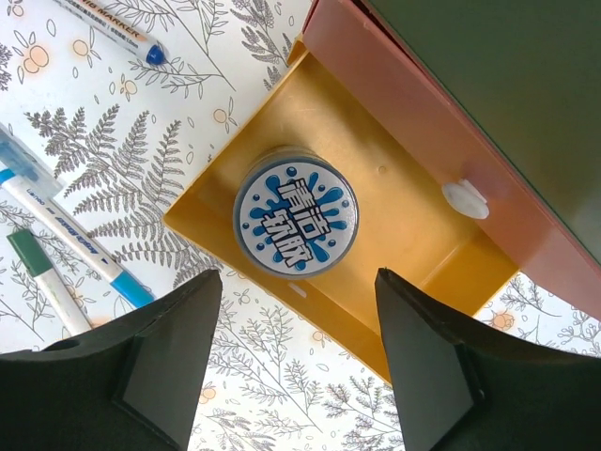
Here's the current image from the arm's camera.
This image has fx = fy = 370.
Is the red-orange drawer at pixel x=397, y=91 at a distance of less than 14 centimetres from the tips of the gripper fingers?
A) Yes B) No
A
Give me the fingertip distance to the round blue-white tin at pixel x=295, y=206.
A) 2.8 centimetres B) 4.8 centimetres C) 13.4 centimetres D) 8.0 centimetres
B
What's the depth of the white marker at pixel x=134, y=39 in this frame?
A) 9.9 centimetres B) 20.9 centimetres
B
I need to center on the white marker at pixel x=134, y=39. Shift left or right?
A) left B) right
A
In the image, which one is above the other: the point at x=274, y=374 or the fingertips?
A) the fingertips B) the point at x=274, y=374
A
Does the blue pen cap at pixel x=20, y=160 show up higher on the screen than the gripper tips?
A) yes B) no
A
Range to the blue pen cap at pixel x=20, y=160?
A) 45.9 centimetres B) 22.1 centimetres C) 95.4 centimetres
B
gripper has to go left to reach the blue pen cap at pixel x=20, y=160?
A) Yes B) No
A
